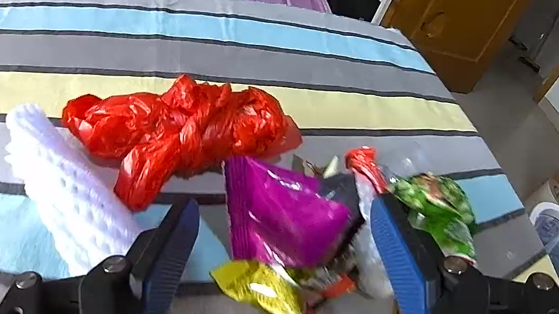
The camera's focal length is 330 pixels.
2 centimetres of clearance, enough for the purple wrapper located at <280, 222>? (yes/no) No
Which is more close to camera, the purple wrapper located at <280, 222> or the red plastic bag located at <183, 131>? The purple wrapper
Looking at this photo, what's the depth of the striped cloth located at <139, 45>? 24.6 centimetres
